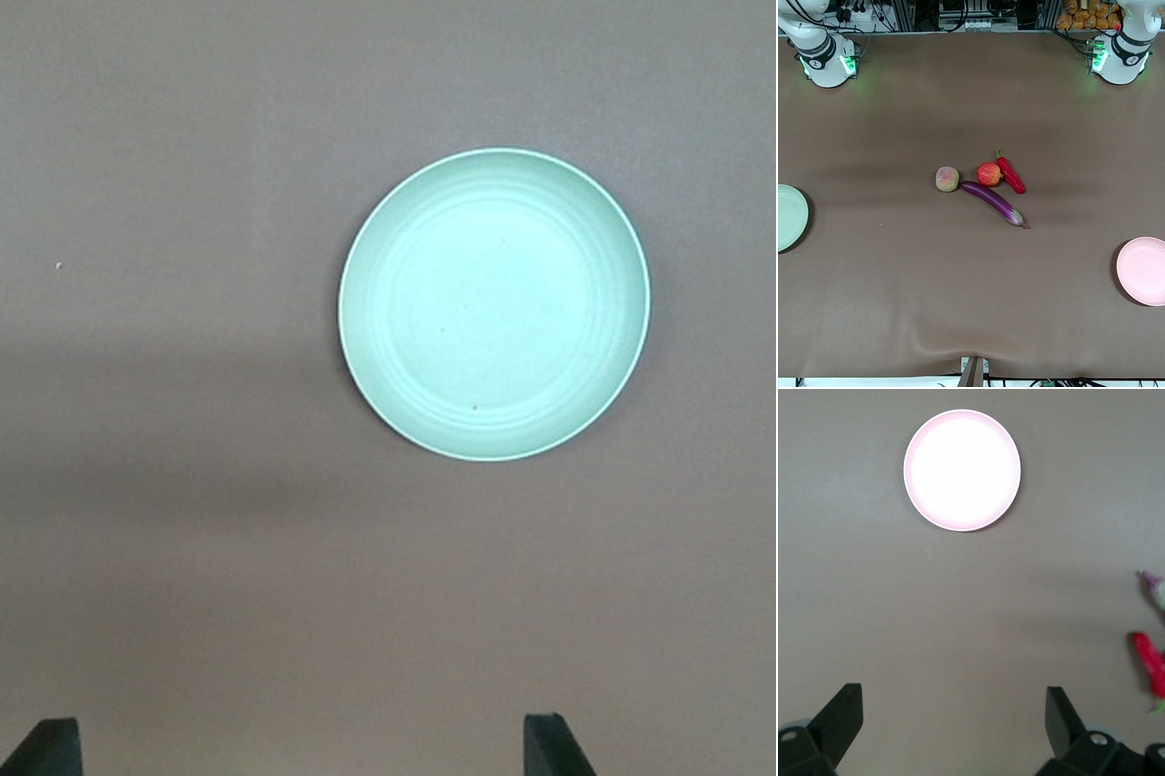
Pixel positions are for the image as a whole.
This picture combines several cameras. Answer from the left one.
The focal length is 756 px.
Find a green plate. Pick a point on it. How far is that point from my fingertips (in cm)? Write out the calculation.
Where the fingertips would meet: pixel (303, 730), depth ≈ 16.4 cm
Green plate: pixel (493, 304), depth ≈ 56.8 cm
Ahead = object depth − fingertip depth = 56.8 − 16.4 = 40.4 cm
Right of the fingertips ≈ 11.6 cm
Down from the fingertips ≈ -17.4 cm
Distance = √(ahead² + right² + down²) = √(40.4² + 11.6² + (-17.4)²) = 45.5 cm
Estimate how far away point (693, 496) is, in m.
0.600
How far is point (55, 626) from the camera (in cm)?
67.0
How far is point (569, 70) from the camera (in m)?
0.525
